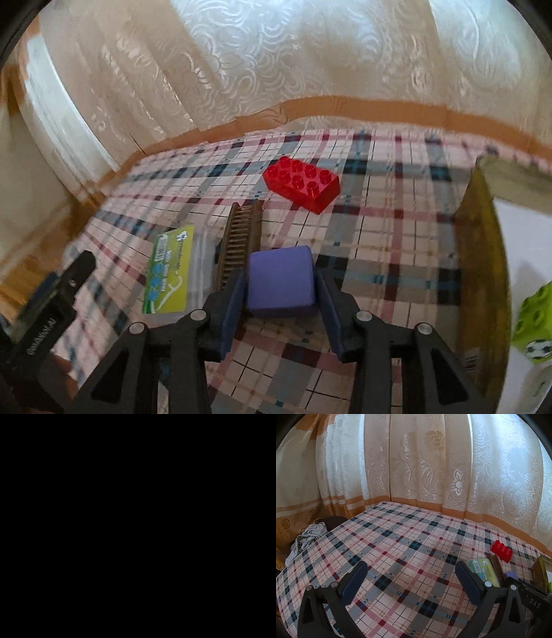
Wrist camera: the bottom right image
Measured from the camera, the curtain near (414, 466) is 30.9 cm away.
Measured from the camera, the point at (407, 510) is 37.5 cm away.
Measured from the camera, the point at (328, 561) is 17.7 cm away.
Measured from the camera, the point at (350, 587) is 6.5 cm away.
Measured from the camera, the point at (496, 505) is 25.5 cm away.
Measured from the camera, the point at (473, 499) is 26.7 cm away.
